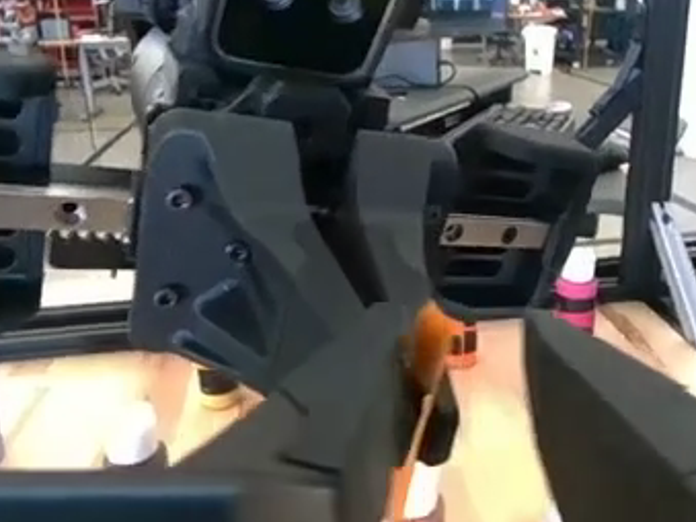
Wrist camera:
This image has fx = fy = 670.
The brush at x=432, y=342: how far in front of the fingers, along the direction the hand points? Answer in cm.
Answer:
Along the gripper's pointing direction, the brush at x=432, y=342 lies ahead of the fingertips by 0.9 cm.
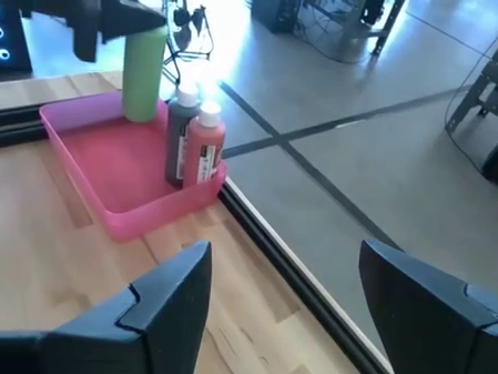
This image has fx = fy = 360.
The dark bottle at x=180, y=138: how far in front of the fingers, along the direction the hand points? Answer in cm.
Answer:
Along the gripper's pointing direction, the dark bottle at x=180, y=138 lies ahead of the fingertips by 40.6 cm.
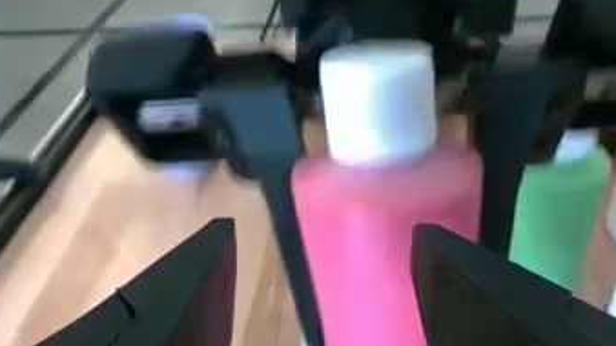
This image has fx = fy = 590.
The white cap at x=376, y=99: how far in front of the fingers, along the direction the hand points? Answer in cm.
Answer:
Along the gripper's pointing direction, the white cap at x=376, y=99 lies ahead of the fingertips by 3.5 cm.
